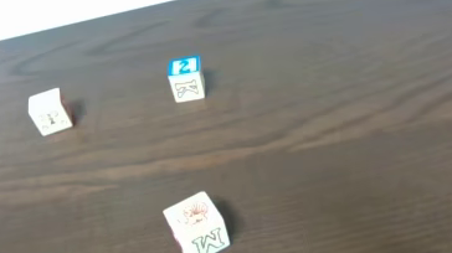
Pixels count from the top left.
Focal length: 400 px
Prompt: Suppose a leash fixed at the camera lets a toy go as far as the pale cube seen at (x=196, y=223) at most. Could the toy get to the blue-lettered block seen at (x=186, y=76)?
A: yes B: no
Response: B: no

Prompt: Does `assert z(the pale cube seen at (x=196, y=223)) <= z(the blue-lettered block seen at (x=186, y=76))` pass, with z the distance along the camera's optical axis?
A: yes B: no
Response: A: yes

